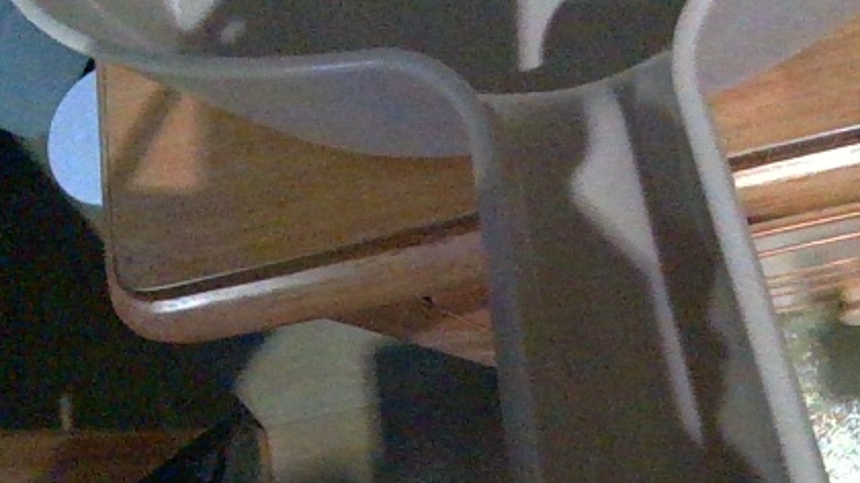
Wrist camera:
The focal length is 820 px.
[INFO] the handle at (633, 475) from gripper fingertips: 1 centimeter
